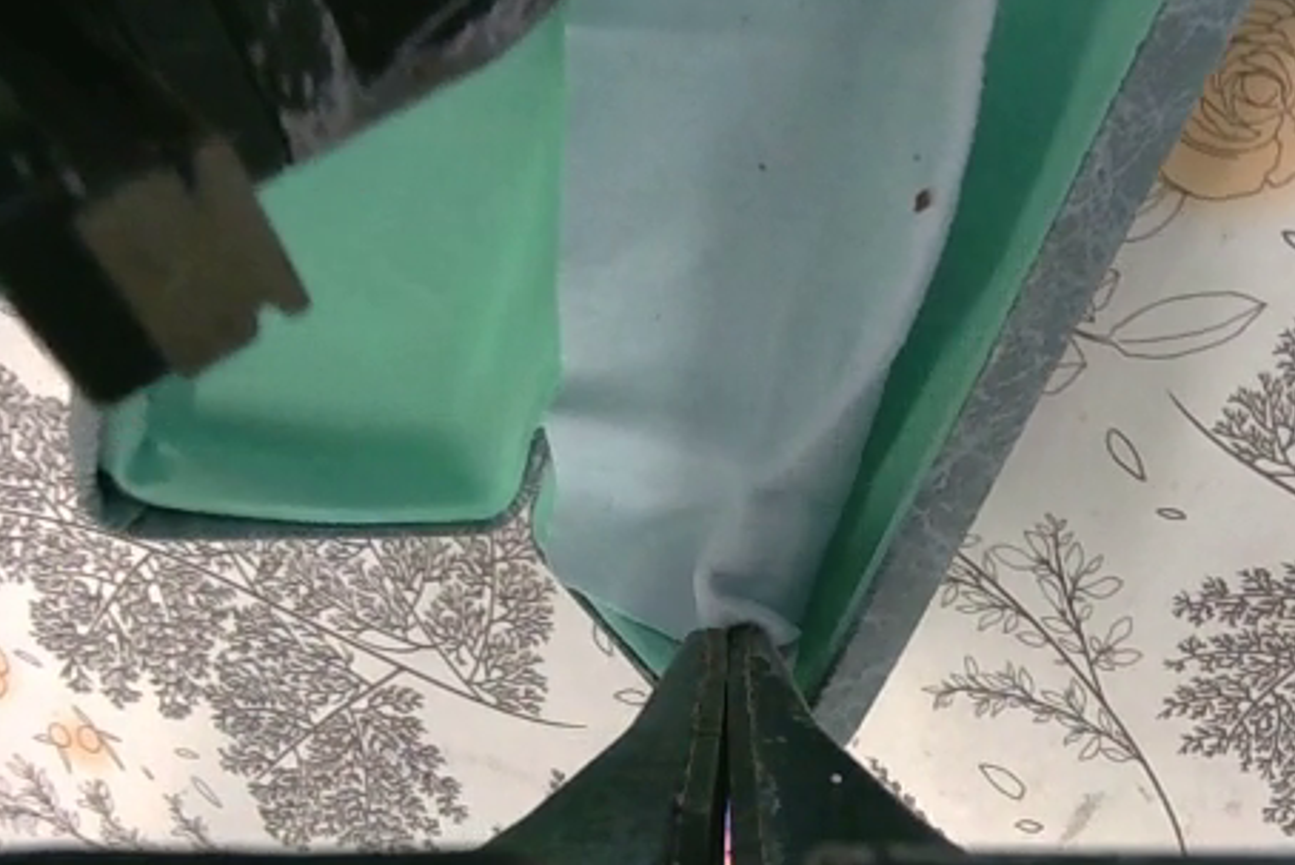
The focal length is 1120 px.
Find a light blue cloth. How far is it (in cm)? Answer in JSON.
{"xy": [777, 44], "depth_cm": 13.6}
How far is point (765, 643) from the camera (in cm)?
13.9
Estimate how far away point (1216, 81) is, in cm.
14.9
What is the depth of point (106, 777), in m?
0.258
